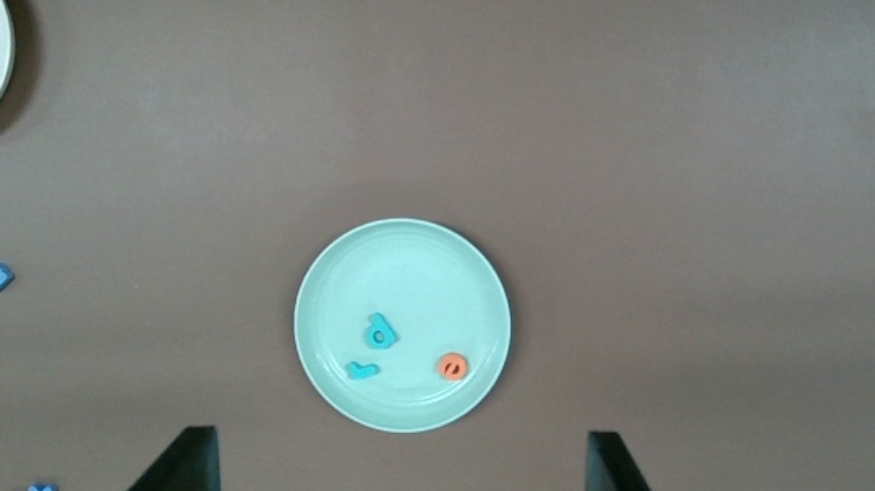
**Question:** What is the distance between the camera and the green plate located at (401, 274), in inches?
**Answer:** Roughly 23.2 inches from the viewpoint.

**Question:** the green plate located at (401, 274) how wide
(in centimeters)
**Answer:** It's about 20.0 centimeters across.

